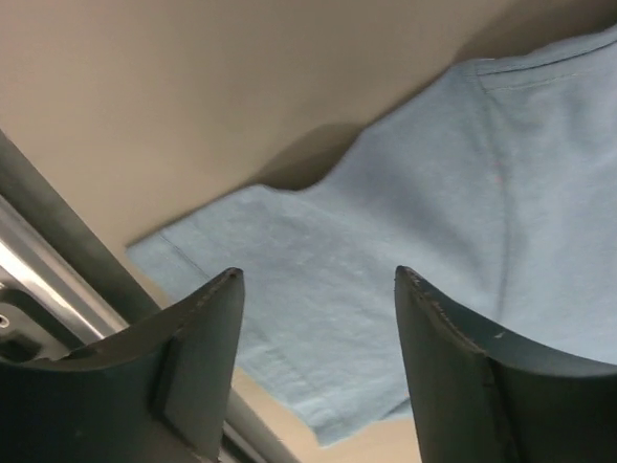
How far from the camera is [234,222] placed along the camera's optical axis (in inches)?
7.44

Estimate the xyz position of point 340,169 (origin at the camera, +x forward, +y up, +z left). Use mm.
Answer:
(176, 27, -14)

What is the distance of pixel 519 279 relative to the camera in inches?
8.62

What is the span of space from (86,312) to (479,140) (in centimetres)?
21.2

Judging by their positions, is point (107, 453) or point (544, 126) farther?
point (544, 126)

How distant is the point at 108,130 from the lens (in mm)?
161

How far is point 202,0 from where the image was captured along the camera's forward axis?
0.14 meters

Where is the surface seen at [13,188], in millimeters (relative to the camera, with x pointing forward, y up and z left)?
(175, 19, 127)

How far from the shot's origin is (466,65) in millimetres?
153

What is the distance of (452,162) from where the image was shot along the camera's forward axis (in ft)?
0.58

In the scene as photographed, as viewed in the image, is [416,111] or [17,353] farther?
[17,353]

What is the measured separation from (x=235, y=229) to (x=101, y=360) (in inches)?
4.90

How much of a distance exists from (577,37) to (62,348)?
0.911 feet

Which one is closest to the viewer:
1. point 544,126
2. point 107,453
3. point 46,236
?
point 107,453

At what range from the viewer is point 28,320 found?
208 millimetres

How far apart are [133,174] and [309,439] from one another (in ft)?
0.77

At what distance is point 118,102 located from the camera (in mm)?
155

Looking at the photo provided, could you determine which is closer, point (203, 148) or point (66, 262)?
point (203, 148)

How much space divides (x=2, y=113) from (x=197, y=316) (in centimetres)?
12.7

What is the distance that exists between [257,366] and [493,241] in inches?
5.97

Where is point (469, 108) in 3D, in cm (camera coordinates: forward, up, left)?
(16.2, 5.0, -6.5)

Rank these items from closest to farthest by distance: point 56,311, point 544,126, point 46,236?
point 544,126, point 46,236, point 56,311

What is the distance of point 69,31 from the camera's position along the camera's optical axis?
0.467ft
